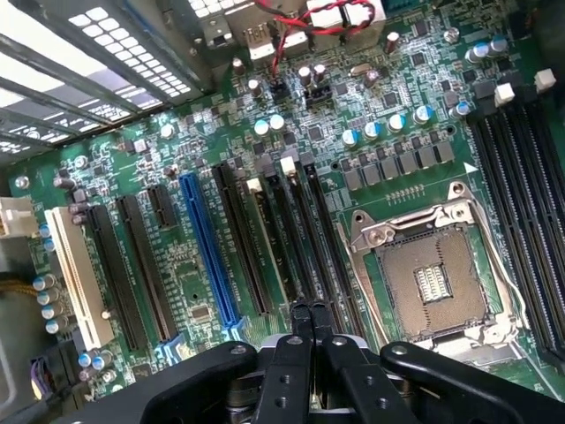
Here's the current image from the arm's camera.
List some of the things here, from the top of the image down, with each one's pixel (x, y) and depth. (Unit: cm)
red and black cable: [300, 23], 17.9 cm
green motherboard: [219, 206], 20.6 cm

